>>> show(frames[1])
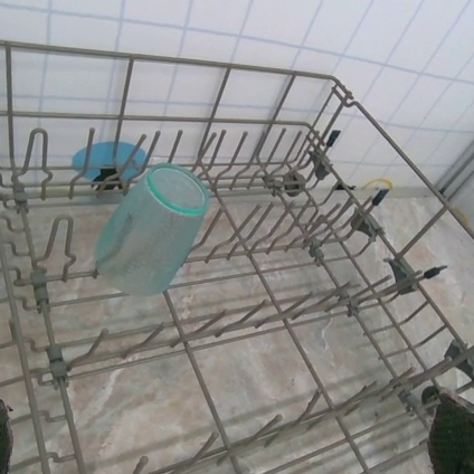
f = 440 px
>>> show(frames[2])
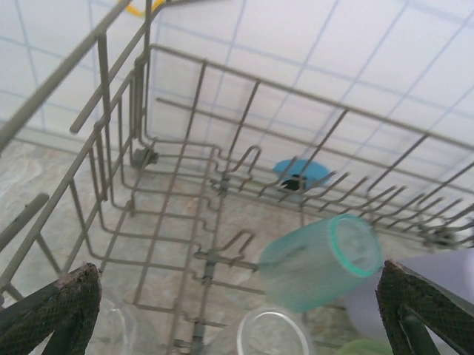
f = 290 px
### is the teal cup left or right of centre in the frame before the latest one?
left

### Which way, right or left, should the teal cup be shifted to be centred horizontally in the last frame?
left

